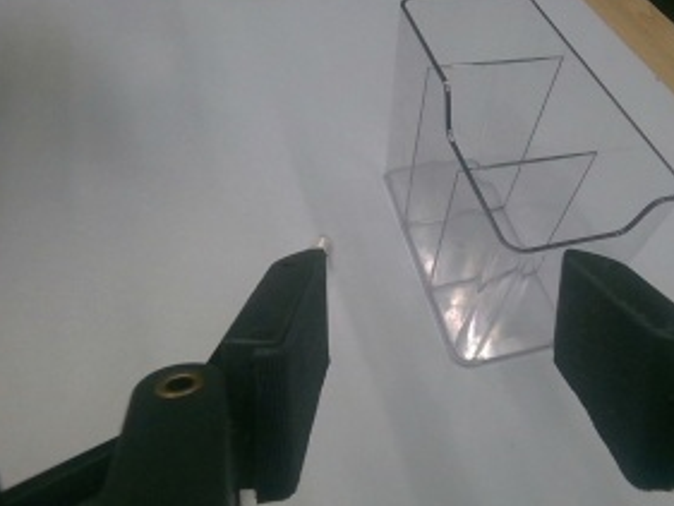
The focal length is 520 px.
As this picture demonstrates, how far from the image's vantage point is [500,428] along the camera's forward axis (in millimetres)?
213

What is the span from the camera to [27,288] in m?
0.25

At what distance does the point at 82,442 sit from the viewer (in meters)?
0.21

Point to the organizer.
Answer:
(526, 171)

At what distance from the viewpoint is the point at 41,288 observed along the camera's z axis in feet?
0.81

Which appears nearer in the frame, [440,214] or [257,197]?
[440,214]

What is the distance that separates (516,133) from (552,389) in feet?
0.39

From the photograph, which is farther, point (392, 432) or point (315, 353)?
point (392, 432)

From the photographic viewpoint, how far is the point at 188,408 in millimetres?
62

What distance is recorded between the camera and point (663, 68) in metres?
0.41

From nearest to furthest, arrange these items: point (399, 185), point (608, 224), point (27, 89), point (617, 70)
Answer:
point (608, 224) → point (399, 185) → point (27, 89) → point (617, 70)

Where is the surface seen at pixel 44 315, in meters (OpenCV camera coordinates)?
(-0.127, 0.027, 0.241)

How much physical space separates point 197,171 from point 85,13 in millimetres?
182

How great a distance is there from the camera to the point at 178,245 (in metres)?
0.27

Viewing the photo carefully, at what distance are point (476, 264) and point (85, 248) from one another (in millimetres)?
188

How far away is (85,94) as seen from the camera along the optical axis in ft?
1.09

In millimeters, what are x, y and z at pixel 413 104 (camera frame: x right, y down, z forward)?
(34, -64, 223)

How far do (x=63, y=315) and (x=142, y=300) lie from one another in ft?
0.11
